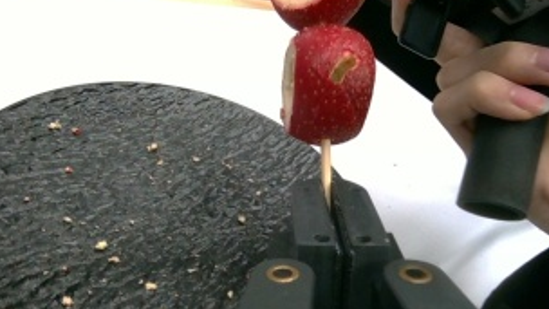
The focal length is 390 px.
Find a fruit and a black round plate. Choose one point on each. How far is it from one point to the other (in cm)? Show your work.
Fruit: pixel (329, 71), depth ≈ 8.2 cm
Black round plate: pixel (42, 190), depth ≈ 17.9 cm
Offset in the image plane ≈ 12.4 cm
Depth offset = 17.9 − 8.2 = 9.7 cm
Straight-line distance = √(offset in the image plane² + depth offset²) = √(12.4² + 9.7²) = 15.7 cm
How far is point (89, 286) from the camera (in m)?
0.157
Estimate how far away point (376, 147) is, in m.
0.360
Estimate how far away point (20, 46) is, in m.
0.273
